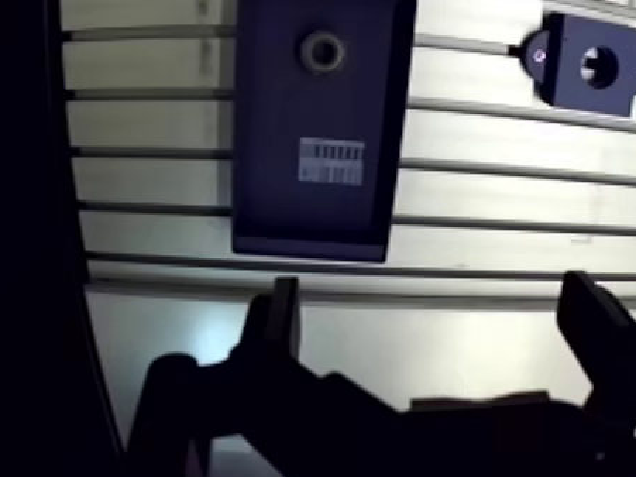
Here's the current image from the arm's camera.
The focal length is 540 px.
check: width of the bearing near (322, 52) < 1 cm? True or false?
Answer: False.
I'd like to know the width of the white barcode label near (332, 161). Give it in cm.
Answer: Around 3.6 cm.
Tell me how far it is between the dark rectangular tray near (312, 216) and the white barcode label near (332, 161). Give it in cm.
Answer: Around 5.0 cm.
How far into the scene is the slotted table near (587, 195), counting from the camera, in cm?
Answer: Around 44.8 cm.
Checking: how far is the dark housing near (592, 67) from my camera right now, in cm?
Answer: Around 39.8 cm.
